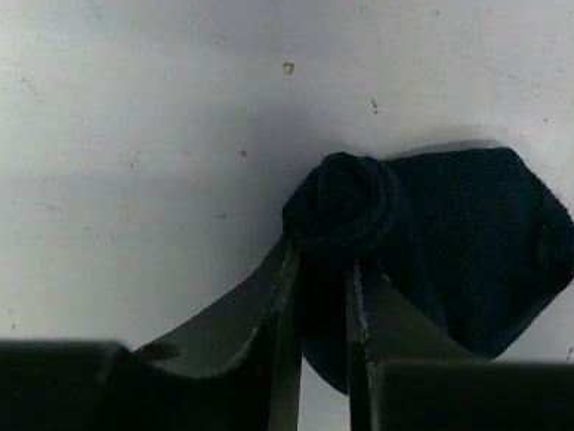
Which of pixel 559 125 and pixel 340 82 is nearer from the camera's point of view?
pixel 340 82

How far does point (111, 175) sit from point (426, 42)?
8.2 cm

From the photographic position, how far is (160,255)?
147mm

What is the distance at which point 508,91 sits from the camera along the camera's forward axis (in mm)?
157

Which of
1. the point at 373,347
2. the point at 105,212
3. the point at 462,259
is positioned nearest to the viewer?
the point at 373,347

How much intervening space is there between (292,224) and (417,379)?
0.374 feet

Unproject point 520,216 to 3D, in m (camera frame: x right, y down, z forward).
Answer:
(0.069, 0.001, 0.166)

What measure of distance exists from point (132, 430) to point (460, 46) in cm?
13.0

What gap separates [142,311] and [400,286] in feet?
0.218

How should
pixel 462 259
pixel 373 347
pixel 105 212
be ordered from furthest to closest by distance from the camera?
pixel 462 259 > pixel 105 212 > pixel 373 347

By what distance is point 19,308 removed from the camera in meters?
0.142

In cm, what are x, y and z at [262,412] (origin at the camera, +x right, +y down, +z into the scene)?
(-0.3, 2.7, 8.2)

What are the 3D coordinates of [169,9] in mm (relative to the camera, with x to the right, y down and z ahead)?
(-24, -43, 121)

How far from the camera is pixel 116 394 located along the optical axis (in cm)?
4.1

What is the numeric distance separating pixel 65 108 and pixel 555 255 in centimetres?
14.1

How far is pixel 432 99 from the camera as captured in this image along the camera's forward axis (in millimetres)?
151

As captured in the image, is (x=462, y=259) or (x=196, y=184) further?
(x=462, y=259)

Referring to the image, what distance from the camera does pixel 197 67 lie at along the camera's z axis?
0.128m

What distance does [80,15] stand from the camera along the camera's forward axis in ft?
0.382

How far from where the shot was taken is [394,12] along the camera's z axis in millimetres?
136

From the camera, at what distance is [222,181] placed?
143mm
